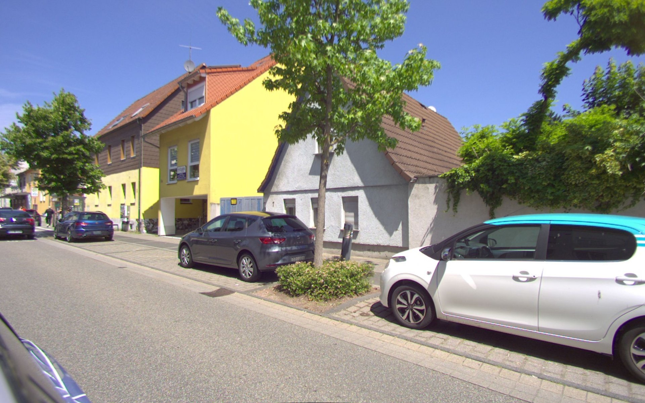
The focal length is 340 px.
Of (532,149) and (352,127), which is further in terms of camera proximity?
(532,149)

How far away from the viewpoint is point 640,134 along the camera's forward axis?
576cm

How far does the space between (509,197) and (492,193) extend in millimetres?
346

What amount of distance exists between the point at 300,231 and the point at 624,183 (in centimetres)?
600

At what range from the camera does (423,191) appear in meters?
8.80

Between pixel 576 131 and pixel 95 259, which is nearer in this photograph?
pixel 576 131

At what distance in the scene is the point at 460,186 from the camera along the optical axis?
26.2ft

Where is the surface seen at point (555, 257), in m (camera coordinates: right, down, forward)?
(2.42, 0.56, 3.40)

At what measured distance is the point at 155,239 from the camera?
1688cm

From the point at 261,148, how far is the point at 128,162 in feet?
34.9

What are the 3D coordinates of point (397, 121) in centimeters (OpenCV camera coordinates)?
(153, -147, 642)

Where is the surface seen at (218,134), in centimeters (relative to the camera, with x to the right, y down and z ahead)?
(-467, -301, 1574)

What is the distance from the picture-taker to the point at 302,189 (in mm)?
11881

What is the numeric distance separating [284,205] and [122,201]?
53.3 feet

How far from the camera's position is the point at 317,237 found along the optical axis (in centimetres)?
622

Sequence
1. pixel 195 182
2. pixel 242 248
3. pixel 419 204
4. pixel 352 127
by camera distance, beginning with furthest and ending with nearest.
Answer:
pixel 195 182 > pixel 419 204 > pixel 242 248 > pixel 352 127

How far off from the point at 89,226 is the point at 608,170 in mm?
18397

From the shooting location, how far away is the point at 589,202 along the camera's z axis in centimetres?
650

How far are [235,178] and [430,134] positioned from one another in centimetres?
918

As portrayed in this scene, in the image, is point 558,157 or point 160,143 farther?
point 160,143

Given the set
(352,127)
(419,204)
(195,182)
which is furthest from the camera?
(195,182)

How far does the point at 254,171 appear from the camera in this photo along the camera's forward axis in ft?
56.7

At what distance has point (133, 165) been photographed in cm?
2172
